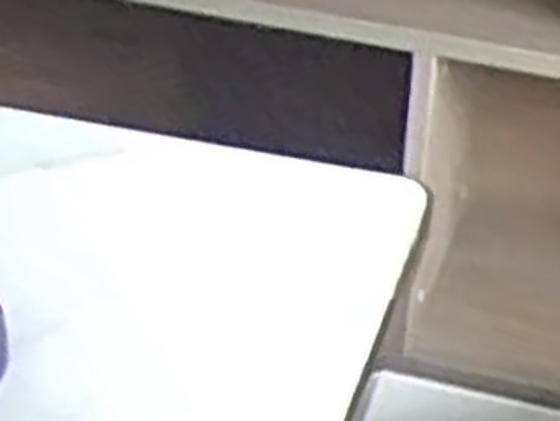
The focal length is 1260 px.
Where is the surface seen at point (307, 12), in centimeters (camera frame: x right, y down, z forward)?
(2.2, -15.5, 99.4)

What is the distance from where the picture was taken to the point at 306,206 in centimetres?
110.3

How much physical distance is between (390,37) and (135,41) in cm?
30.2

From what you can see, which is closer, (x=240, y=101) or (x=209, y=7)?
(x=209, y=7)

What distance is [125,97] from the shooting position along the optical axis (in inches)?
53.47

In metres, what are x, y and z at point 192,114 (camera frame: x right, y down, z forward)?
(-0.091, -0.101, 1.351)

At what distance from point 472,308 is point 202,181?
29.9 cm

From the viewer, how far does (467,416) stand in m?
1.16

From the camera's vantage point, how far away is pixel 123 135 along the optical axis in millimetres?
1061

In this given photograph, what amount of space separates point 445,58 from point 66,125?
1.043ft

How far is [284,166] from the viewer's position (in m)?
1.07

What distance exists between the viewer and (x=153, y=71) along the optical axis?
1272 millimetres

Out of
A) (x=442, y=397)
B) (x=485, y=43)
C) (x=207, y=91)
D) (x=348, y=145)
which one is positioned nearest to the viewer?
(x=485, y=43)

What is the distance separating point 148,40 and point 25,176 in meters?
0.22

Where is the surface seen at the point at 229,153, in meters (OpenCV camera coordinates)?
(-0.042, -0.047, 1.059)

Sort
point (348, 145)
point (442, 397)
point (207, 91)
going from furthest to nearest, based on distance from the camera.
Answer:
point (348, 145), point (207, 91), point (442, 397)

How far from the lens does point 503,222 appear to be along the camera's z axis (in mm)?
1299

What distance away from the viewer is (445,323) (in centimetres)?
118.0

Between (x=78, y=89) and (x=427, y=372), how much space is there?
0.49m

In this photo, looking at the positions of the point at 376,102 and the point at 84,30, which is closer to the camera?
the point at 84,30

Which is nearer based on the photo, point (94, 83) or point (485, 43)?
point (485, 43)

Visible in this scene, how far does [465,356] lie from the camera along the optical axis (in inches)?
45.89

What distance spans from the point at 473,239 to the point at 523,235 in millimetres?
63
